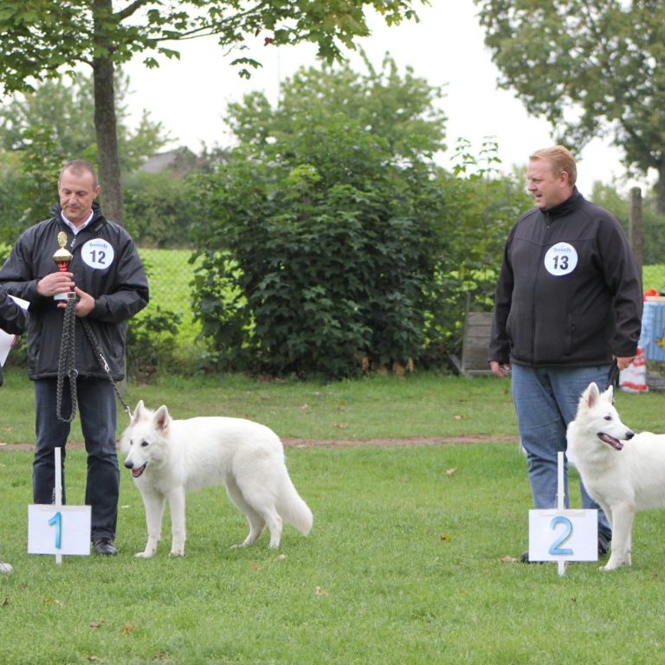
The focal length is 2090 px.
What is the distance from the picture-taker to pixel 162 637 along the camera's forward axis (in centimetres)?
880

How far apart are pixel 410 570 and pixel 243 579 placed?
1.03 m

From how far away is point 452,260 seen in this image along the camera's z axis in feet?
113

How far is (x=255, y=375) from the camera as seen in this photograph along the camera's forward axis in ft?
108

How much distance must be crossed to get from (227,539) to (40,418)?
6.37 ft

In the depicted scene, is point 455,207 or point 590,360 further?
point 455,207

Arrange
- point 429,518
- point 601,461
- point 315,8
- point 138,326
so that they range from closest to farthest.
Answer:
point 601,461 < point 429,518 < point 315,8 < point 138,326

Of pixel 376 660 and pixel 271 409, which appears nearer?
pixel 376 660

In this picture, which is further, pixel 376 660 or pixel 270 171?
pixel 270 171

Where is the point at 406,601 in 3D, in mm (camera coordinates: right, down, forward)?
(357, 1296, 10094)

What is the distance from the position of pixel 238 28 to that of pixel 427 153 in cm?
958

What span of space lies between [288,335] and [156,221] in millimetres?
29840

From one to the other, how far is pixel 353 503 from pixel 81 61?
31.9ft

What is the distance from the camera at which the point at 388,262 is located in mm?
33187

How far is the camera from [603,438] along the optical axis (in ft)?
37.9

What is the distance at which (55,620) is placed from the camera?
9.39 m

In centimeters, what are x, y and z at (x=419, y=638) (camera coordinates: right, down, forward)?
(37, 129, 886)

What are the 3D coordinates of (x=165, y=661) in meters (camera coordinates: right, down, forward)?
(-0.66, 1.30, 8.28)

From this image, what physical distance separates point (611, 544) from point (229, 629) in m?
3.43

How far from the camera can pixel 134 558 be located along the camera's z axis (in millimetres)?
12156

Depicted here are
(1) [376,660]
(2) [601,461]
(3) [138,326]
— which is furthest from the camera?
(3) [138,326]

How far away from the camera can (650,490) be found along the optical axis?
11891mm

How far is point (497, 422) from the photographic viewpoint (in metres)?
25.0
